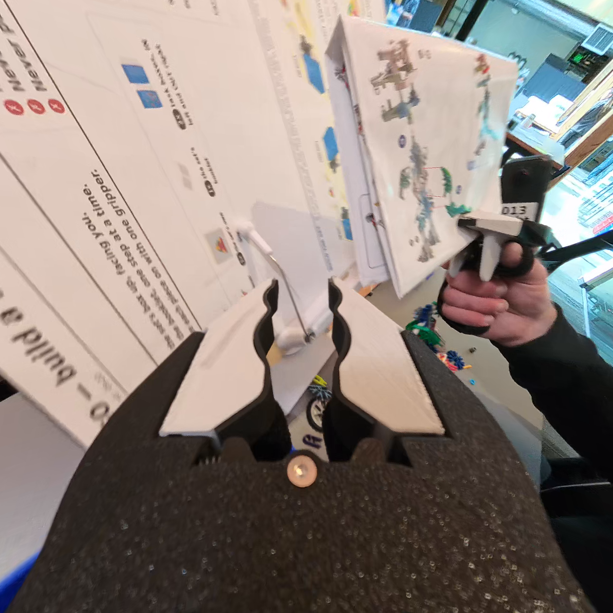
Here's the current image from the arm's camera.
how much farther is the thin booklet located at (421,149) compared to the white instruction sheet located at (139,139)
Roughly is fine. That's about 4 centimetres.
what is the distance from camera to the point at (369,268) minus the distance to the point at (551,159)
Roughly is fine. About -11 centimetres.
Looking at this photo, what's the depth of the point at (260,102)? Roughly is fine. 17 centimetres from the camera.
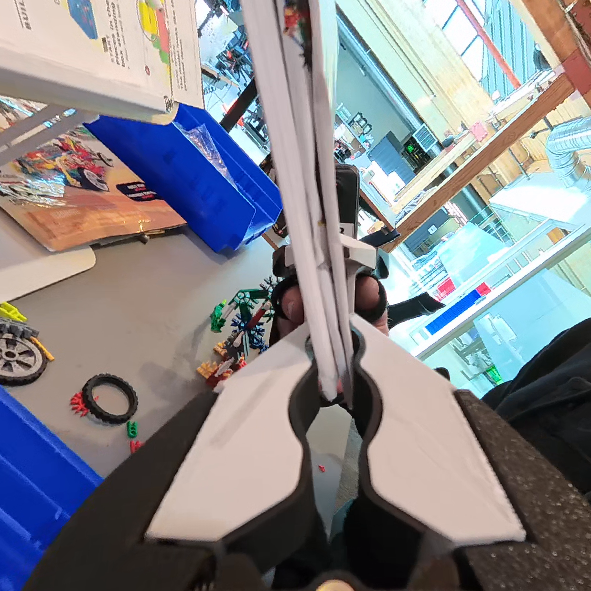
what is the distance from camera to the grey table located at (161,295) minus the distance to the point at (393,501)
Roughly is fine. About 42 centimetres.
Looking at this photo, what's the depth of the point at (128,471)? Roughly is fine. 7 centimetres from the camera.
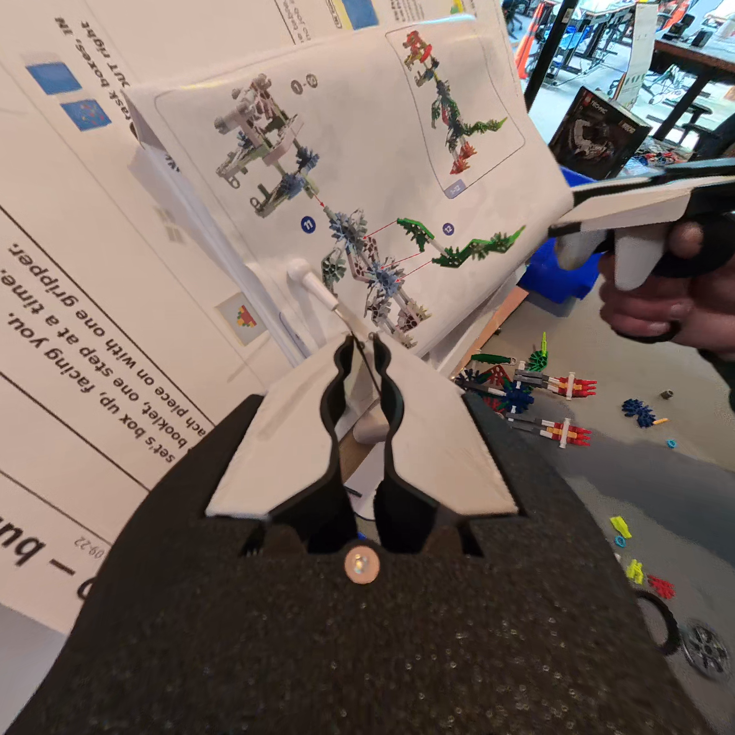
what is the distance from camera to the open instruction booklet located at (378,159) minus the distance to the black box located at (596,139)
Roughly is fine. About -125 centimetres.
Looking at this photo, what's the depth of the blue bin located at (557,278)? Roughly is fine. 47 centimetres from the camera.
